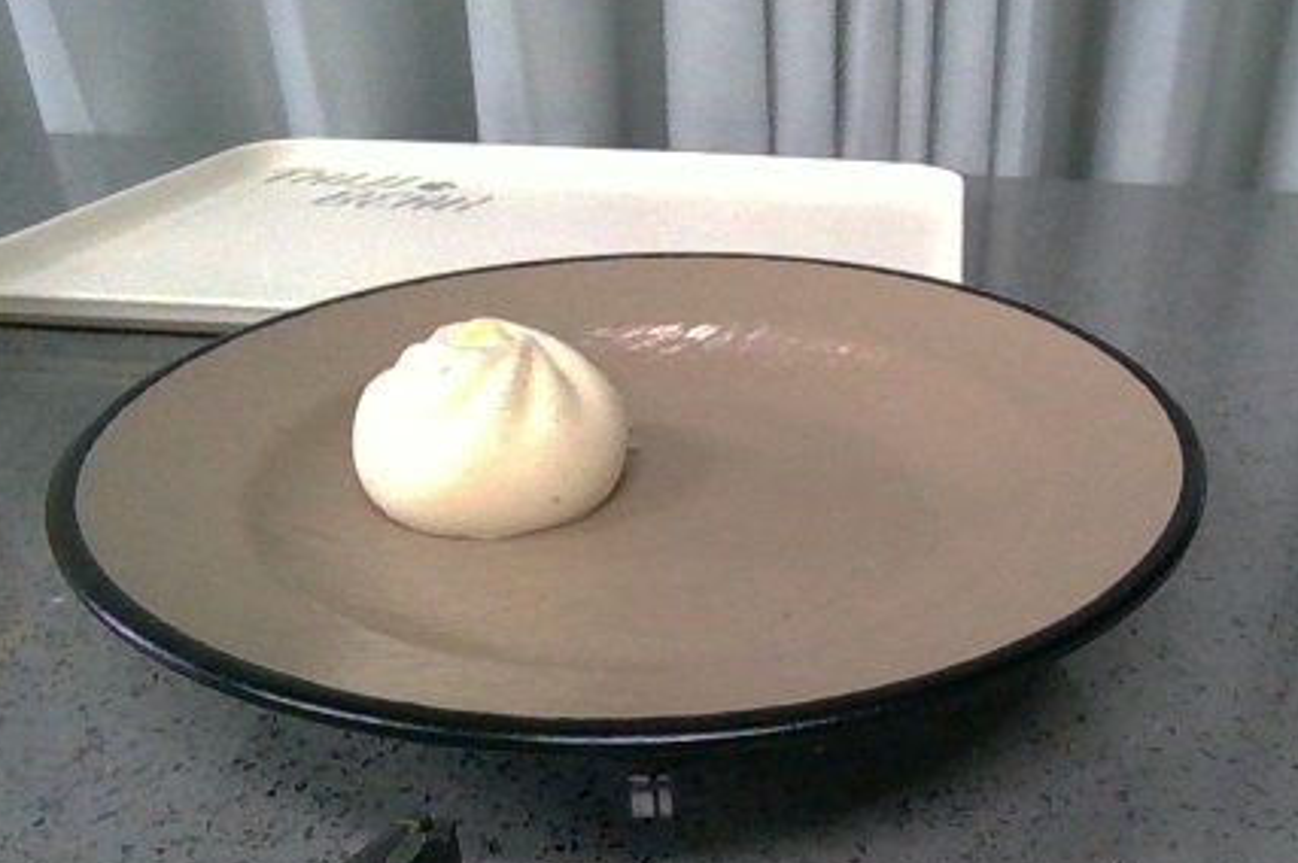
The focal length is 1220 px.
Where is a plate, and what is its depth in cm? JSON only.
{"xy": [904, 487], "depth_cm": 28.0}
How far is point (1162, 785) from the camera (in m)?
0.226
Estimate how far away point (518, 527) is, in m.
0.251
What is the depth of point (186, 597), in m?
0.189
